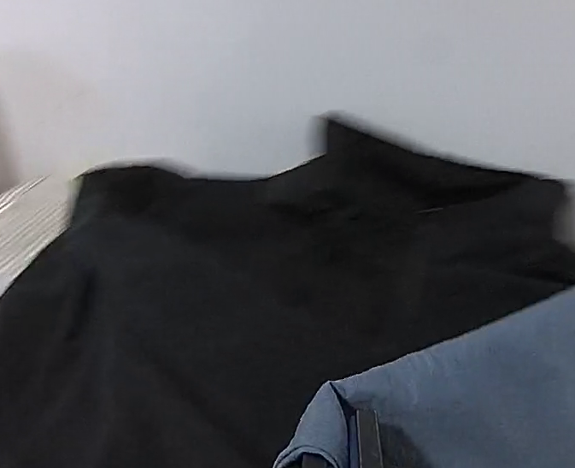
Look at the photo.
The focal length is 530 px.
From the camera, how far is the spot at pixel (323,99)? 42.6 cm
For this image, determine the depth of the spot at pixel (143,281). 33.1 cm
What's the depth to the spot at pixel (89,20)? 45.2 cm
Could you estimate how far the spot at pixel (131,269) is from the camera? 33.7 cm
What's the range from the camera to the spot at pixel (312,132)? 44.0 cm
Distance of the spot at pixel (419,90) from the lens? 39.9 cm
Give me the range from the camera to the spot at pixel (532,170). 39.5 cm
